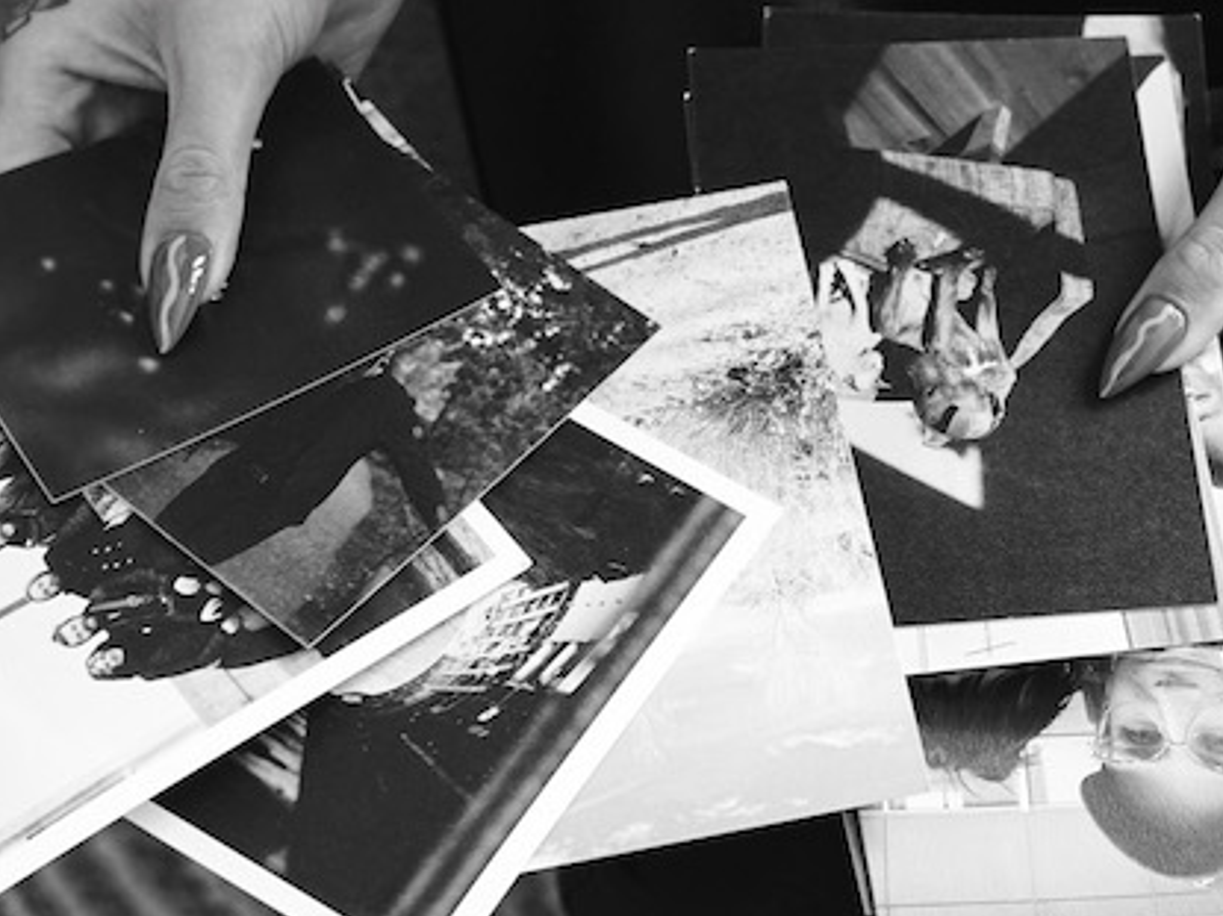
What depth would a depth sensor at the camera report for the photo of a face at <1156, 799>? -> ~62.0 centimeters.
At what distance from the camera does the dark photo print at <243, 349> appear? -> ~64.4 centimeters.
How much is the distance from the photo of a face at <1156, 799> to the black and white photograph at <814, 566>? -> ~9.4 centimeters.
